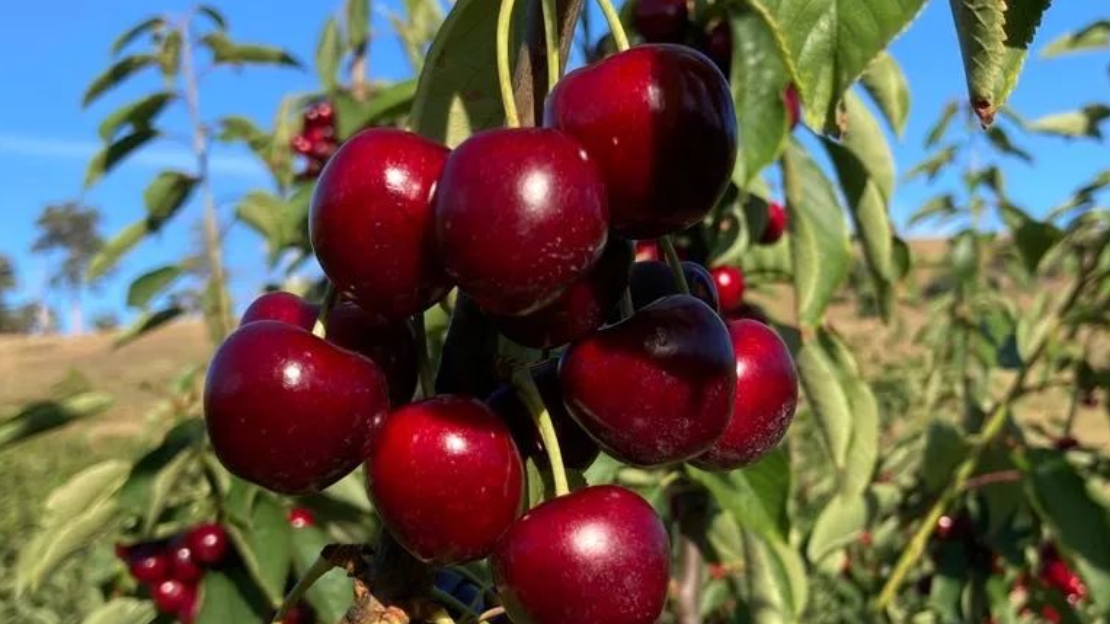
depth from camera for the spot at pixel x=664, y=335
Round it. Use a full sentence. The distance from the camera to the spot at pixel x=664, y=335 comes out to 27 centimeters.
How far from the camera would you say the cherry at x=651, y=133 is? Round it. Use a full sentence. The distance from the camera to the cherry at x=651, y=133 is 27 centimeters.
Estimate, in the real 3D scene, the distance from the cherry at x=651, y=133 to the spot at pixel x=664, y=335. Round it. Use a full sentence. The distance from the cherry at x=651, y=133 to the spot at pixel x=664, y=335 is 3 centimeters.
What's the distance to the spot at pixel x=450, y=448 from the camera position? Round it. Use a full sentence. In this image, the depth of the spot at pixel x=450, y=448 is roughly 27 centimeters.
What depth would a depth sensor at the camera report for the spot at pixel x=683, y=421? Round it. Use a full sentence. The distance between the lens and the spot at pixel x=683, y=421 is 28 centimeters.
Depth estimate for the spot at pixel x=320, y=415, please. Round it. Use a full sentence. As far as I can tell, the spot at pixel x=320, y=415 is 28 centimeters from the camera.
